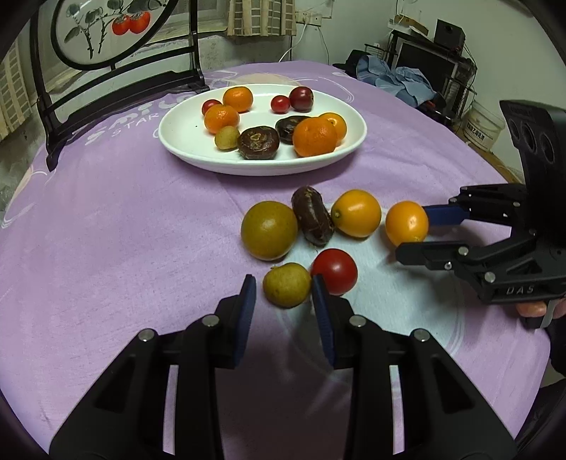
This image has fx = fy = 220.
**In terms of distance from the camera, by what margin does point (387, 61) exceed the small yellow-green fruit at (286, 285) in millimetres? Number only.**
966

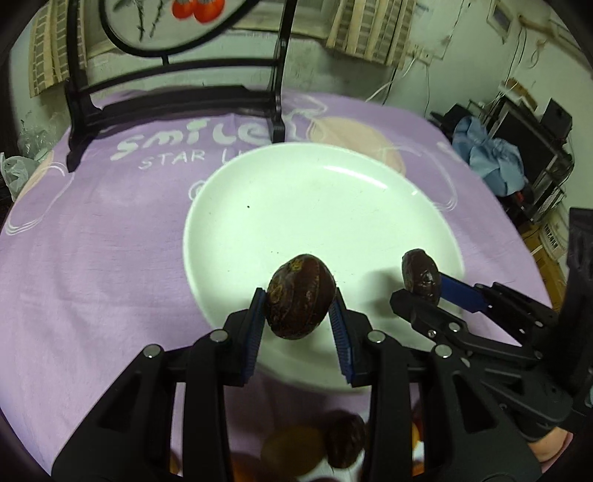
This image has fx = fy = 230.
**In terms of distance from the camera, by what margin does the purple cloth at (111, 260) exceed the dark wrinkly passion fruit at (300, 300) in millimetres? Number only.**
57

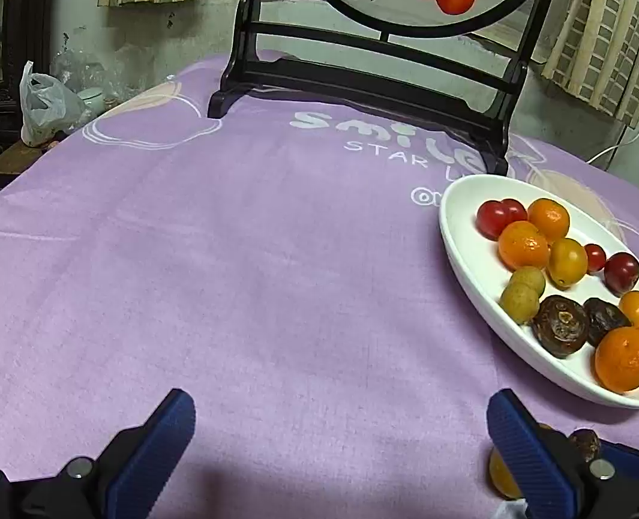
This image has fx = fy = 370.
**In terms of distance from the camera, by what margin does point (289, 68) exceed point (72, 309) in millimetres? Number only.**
257

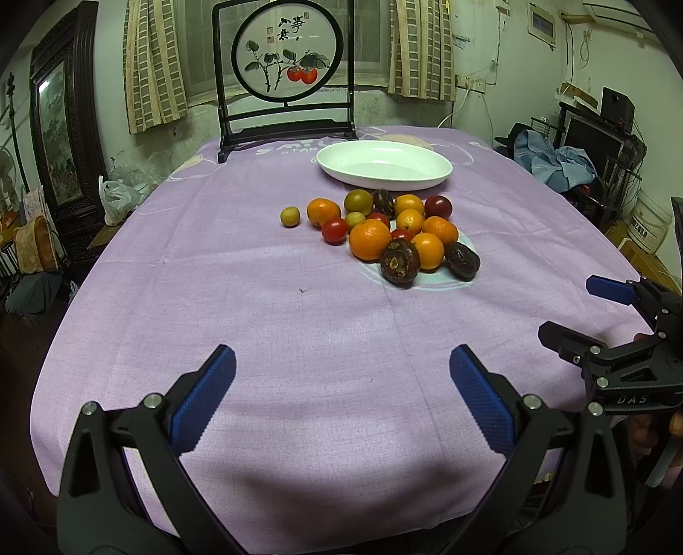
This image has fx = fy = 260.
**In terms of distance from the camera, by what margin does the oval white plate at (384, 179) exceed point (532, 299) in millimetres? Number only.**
132

